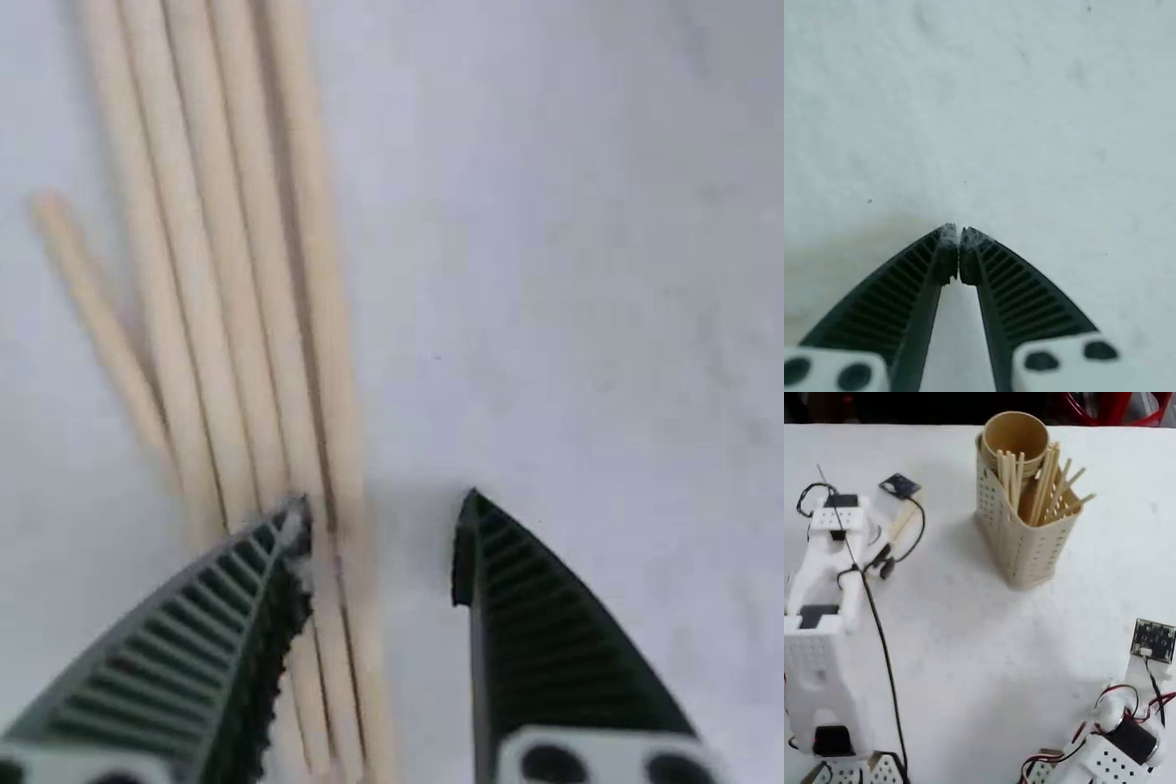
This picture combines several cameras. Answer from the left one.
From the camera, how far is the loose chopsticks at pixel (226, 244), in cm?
12.0 centimeters
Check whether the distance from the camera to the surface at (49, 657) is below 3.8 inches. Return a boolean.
False
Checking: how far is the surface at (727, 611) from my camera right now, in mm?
156 millimeters
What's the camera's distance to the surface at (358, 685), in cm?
15.3 centimeters
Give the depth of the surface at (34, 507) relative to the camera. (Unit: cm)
14.2 centimeters
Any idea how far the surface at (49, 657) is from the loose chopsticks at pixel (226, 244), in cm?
10.2 centimeters
